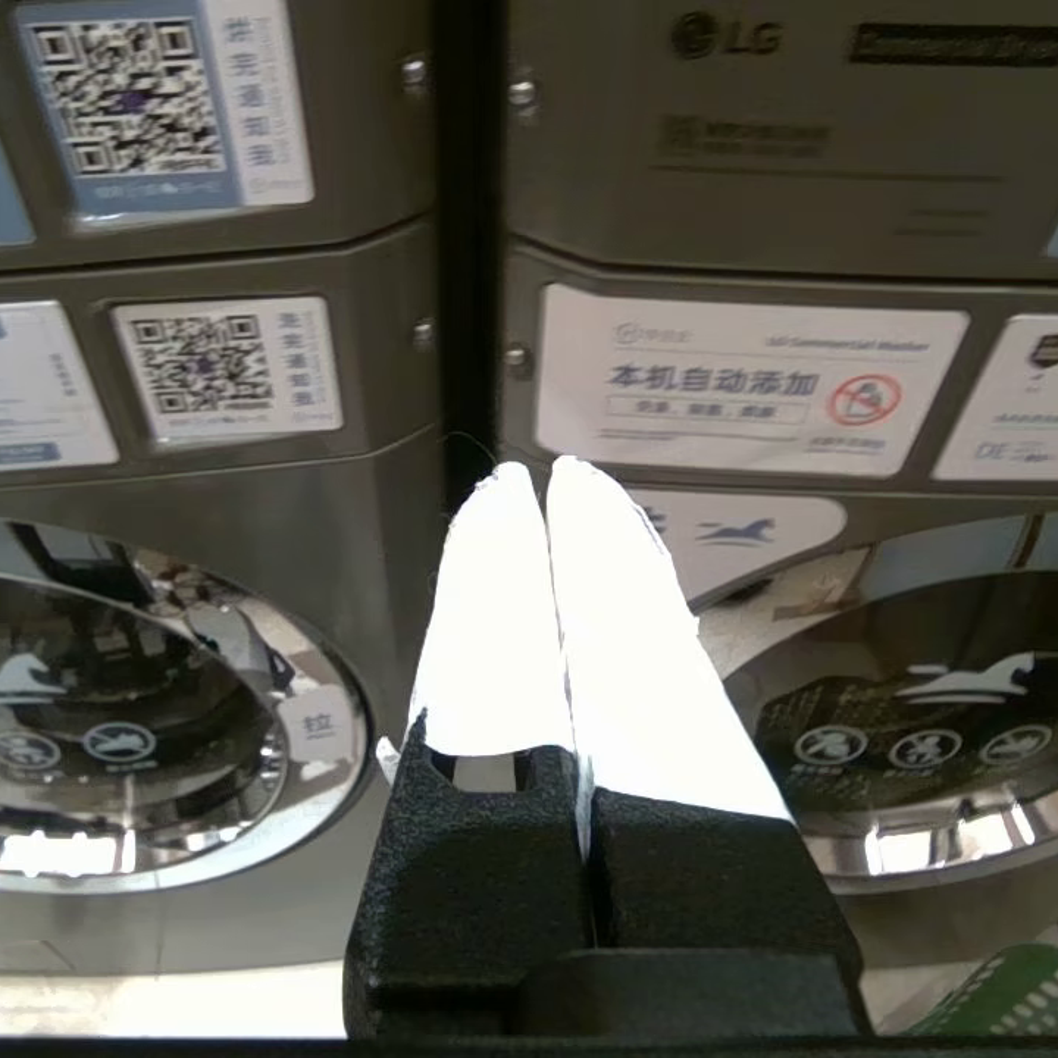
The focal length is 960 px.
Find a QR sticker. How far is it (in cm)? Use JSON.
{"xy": [124, 63], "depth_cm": 36.2}
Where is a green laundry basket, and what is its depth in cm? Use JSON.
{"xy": [1038, 994], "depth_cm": 89.5}
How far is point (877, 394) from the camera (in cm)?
46.1
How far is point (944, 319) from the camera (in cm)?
42.7
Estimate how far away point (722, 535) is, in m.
0.54
